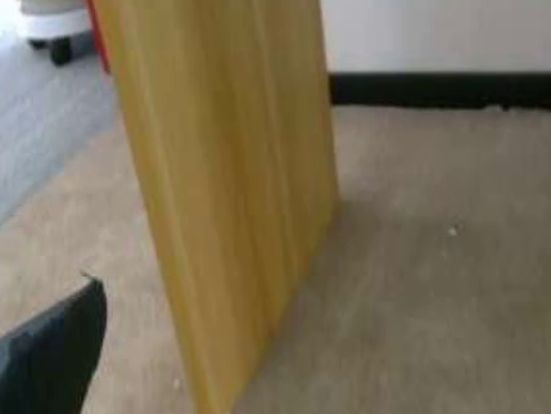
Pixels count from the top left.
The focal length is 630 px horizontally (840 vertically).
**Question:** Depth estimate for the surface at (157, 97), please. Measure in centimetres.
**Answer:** 53.4

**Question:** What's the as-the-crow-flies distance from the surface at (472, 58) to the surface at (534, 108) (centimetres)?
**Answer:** 12.1

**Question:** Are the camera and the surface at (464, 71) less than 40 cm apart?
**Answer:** nope

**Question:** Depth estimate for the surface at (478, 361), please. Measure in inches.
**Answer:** 25.1

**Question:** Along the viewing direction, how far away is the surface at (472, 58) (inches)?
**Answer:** 40.7

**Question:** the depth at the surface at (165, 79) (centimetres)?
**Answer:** 54.1

